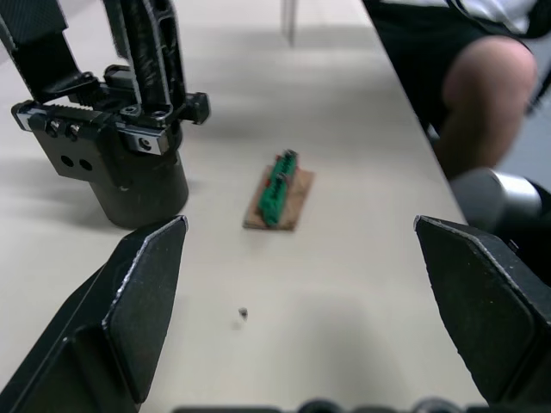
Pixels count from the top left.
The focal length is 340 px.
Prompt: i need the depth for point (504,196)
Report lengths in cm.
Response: That's 32 cm.

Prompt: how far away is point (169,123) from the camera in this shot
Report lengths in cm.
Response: Around 14 cm.

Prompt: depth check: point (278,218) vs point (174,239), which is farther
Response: Point (278,218) is the farther one.

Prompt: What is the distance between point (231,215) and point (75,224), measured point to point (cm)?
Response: Somewhere around 9 cm.

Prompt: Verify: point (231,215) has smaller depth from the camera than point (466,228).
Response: No

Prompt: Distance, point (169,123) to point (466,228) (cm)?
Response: I get 11 cm.

